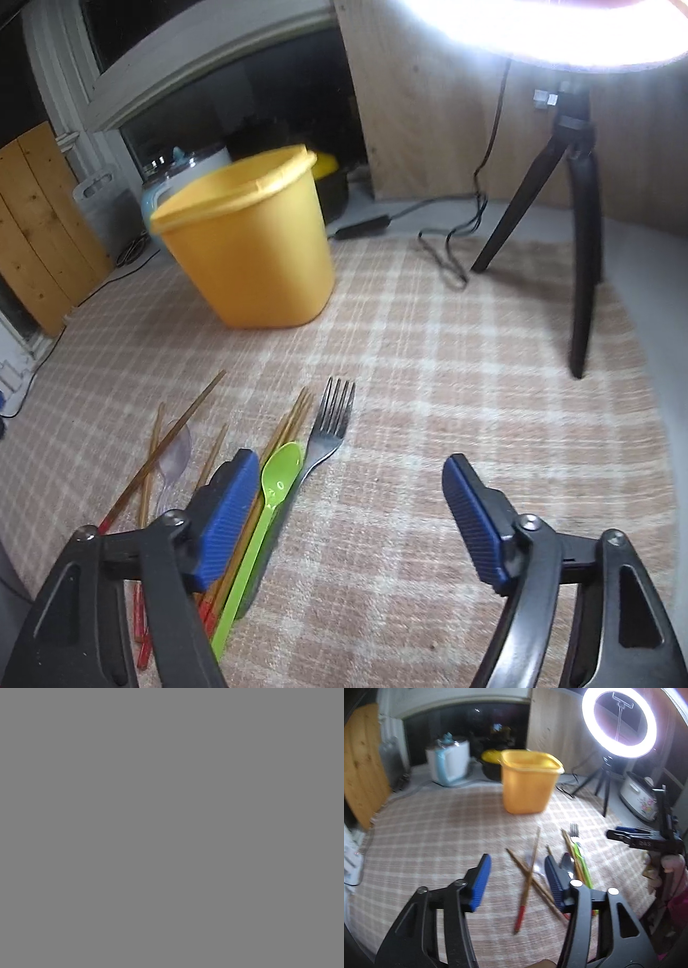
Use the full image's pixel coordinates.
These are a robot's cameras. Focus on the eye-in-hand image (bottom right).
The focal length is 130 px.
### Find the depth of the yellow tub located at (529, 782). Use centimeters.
27.1 cm

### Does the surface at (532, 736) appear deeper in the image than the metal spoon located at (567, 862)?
Yep

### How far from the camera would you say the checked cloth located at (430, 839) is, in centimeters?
29.0 cm

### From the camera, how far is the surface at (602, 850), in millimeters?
309 mm

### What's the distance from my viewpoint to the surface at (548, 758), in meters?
0.318 m

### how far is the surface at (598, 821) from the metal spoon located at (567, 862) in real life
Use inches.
8.8 in

